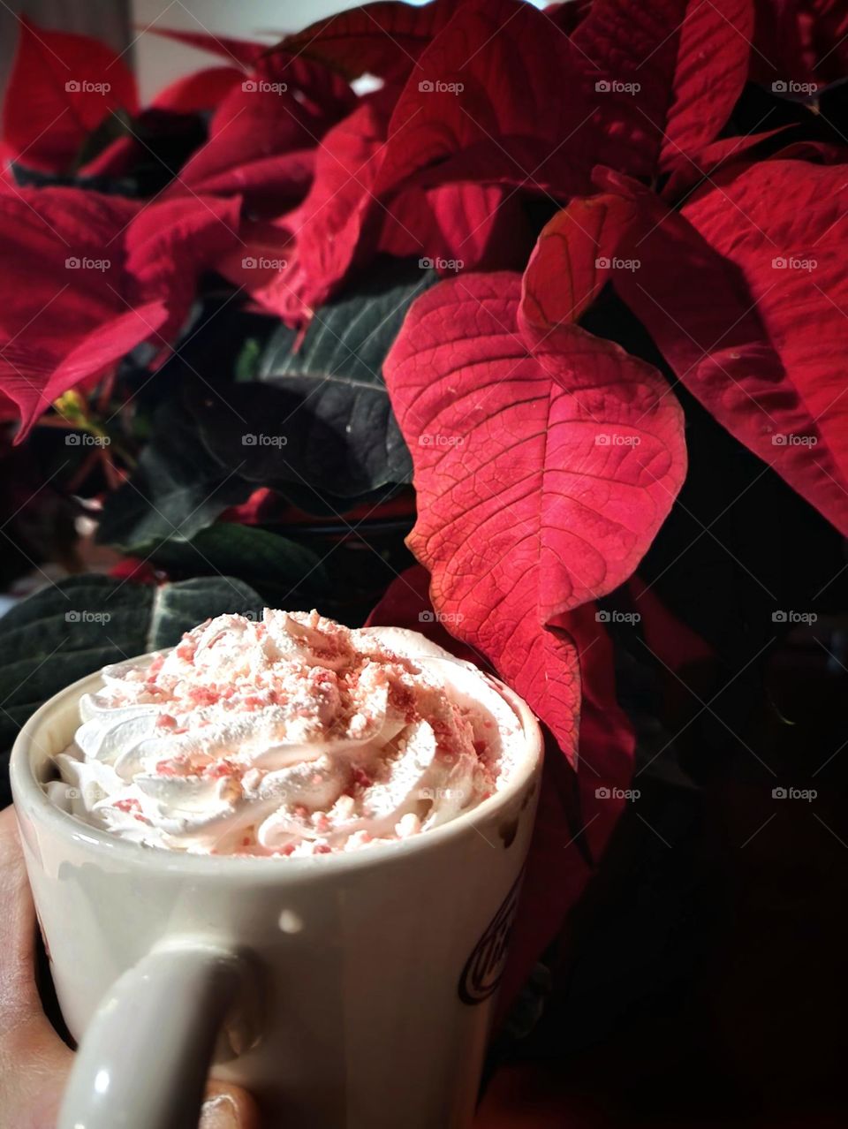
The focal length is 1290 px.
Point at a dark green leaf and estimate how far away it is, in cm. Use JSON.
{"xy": [321, 400], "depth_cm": 30.0}
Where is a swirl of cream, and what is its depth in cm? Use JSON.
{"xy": [284, 741], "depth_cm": 21.8}
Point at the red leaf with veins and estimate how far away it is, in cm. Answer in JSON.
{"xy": [526, 476], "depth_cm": 27.0}
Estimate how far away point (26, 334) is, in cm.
30.9
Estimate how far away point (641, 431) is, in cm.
26.6
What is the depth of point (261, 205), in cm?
31.6
